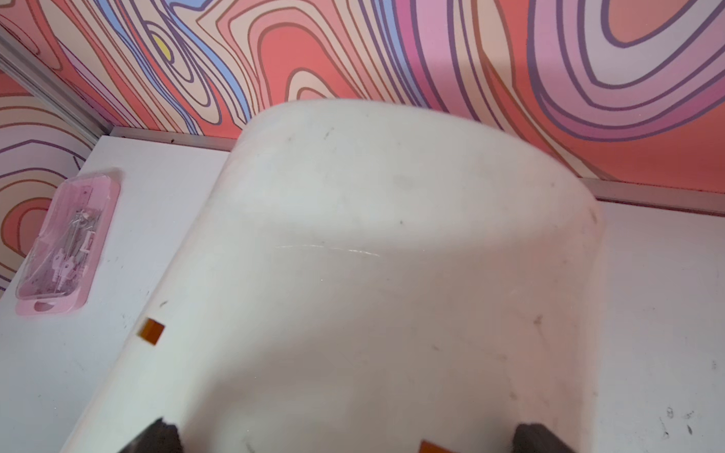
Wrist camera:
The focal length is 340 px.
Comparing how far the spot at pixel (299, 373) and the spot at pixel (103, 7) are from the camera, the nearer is the spot at pixel (299, 373).
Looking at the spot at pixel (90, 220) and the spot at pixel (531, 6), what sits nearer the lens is the spot at pixel (531, 6).
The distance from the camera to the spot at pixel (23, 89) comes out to 53 centimetres.
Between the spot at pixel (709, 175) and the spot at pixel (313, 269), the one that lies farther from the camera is the spot at pixel (709, 175).
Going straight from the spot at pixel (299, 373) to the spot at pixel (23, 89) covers 70 centimetres.
